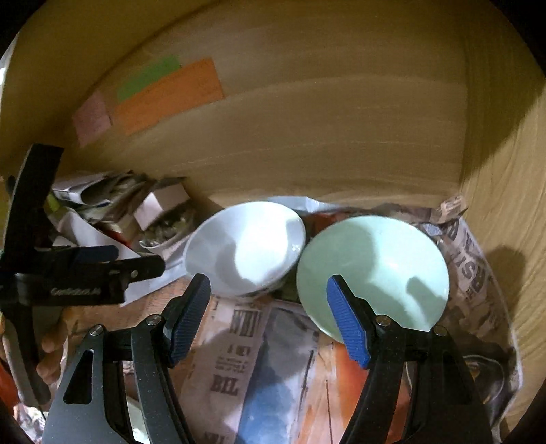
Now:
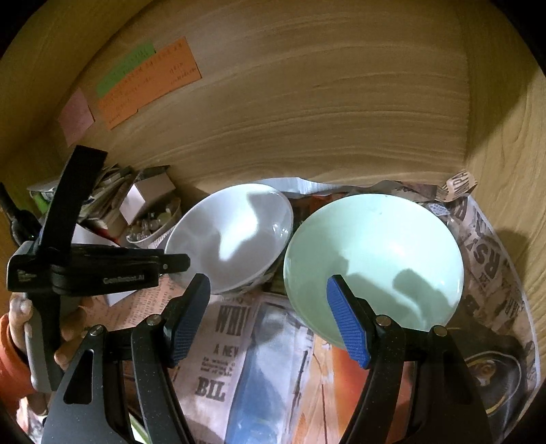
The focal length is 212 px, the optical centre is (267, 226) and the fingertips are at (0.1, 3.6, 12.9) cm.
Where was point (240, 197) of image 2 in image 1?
[255, 212]
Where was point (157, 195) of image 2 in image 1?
[172, 204]
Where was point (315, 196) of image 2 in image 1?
[322, 214]
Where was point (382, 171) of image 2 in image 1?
[383, 194]
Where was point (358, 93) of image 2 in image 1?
[366, 123]
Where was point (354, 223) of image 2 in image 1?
[356, 240]
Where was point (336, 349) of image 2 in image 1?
[339, 349]
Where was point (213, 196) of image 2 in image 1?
[229, 210]
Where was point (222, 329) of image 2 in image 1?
[236, 331]
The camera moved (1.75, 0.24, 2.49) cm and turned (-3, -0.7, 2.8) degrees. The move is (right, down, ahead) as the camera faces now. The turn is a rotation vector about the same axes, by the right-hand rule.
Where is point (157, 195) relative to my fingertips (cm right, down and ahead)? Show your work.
In image 1: (172, 204)
Lens distortion: too large to triangulate
Depth ≈ 27.5 cm
Right of the camera ≈ -15.9 cm
Down from the camera ≈ -4.5 cm
Offset = (right, down, depth) − fingertips = (-15.9, -4.5, 27.5) − (0.1, 3.6, 12.9) = (-16.0, -8.1, 14.6) cm
Is that point where the fingertips would close? no
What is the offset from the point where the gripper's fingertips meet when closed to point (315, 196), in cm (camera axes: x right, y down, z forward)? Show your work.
In image 1: (322, 214)
Lens distortion: small
With the camera's turn undone = (322, 214) rotated by (3, 0.7, -2.8) degrees = (324, 200)
Shift in x = 324 − 315 = 9 px, too small to triangulate
Depth ≈ 27.5 cm
Right of the camera ≈ 6.4 cm
Down from the camera ≈ -4.1 cm
Offset = (right, down, depth) − fingertips = (6.4, -4.1, 27.5) − (0.1, 3.6, 12.9) = (6.3, -7.7, 14.6) cm
Is that point where the fingertips would close? no
